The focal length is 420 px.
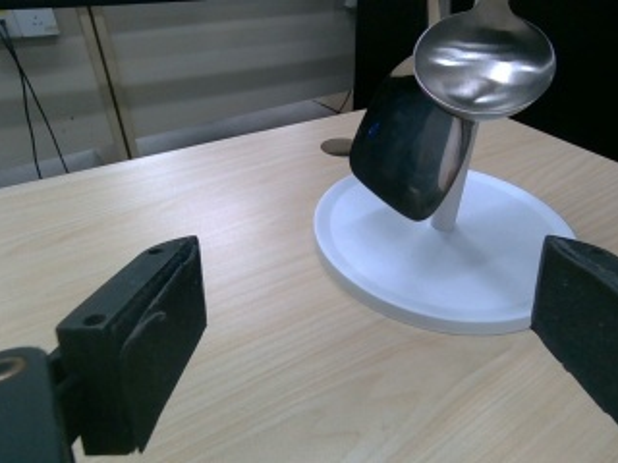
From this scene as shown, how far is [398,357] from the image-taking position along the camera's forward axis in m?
0.25

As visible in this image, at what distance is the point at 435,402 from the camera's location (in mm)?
224

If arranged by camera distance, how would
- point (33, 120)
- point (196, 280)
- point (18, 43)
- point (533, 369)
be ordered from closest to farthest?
1. point (196, 280)
2. point (533, 369)
3. point (18, 43)
4. point (33, 120)

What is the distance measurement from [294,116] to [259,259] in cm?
199.8

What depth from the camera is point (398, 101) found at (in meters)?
0.26

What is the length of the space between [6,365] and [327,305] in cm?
22.8

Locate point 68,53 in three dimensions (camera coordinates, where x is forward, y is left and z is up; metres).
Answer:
(1.207, 0.677, 0.504)

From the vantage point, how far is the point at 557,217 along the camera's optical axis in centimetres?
34.5

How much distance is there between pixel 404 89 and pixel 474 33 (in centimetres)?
5.3

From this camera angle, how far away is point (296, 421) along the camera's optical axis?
21.7cm

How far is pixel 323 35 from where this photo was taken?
5.396ft

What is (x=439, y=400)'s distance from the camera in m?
0.23

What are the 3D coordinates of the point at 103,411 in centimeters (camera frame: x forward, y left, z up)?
(6.6, 3.2, -2.8)

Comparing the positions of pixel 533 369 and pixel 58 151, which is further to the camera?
pixel 58 151

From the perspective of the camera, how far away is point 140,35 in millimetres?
1292

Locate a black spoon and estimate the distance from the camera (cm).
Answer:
(408,153), 26.1 cm

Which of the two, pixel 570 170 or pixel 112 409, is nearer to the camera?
pixel 112 409

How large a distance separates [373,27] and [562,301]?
58.71 inches
